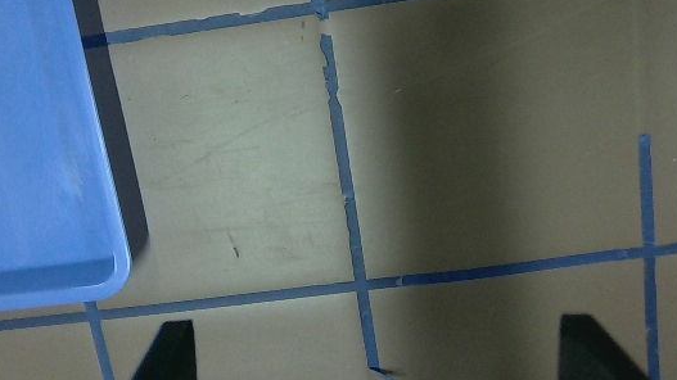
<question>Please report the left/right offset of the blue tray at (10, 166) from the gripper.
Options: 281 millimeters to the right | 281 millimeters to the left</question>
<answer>281 millimeters to the left</answer>
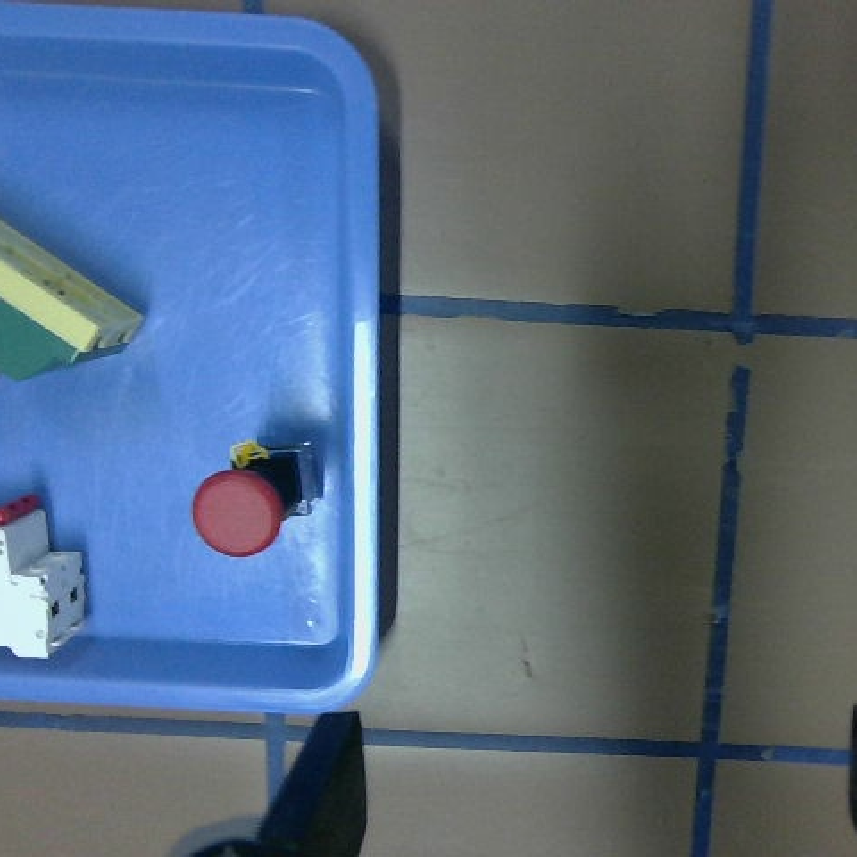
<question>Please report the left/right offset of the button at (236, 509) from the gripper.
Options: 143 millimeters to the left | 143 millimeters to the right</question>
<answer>143 millimeters to the left</answer>
